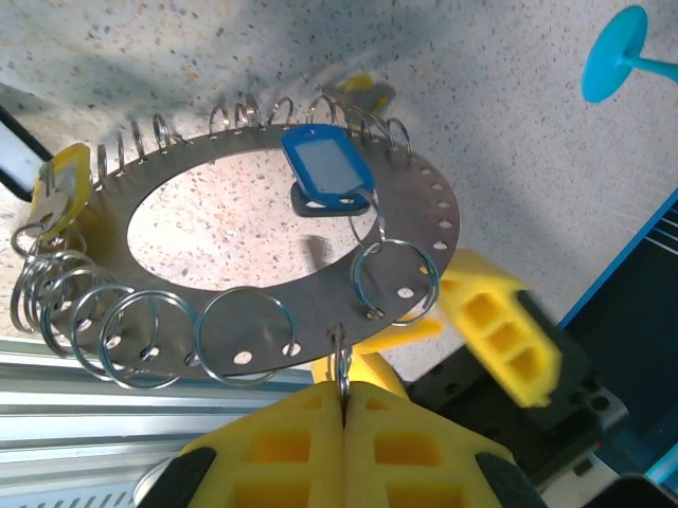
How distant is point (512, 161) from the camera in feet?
1.155

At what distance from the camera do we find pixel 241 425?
7.1 cm

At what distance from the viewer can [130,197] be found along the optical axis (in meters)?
0.180

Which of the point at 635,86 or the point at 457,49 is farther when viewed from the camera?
the point at 635,86

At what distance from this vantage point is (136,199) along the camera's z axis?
0.181m

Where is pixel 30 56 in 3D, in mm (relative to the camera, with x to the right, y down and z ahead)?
(-118, -76, 157)

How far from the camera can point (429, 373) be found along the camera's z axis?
0.646 feet

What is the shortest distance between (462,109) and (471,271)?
190mm

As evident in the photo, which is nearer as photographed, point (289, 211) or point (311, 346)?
point (311, 346)

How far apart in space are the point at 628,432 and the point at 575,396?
2.031ft

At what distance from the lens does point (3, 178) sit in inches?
6.71

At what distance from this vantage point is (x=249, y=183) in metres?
0.234

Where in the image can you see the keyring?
(424, 217)

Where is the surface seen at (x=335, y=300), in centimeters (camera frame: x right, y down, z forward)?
(-0.1, 1.2, 10.4)

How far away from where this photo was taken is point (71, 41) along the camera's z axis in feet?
0.526

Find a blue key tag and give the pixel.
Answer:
[326,169]

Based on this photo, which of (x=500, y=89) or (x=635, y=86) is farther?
(x=635, y=86)

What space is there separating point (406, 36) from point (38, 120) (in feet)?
0.620

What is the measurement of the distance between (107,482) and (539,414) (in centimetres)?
31.9
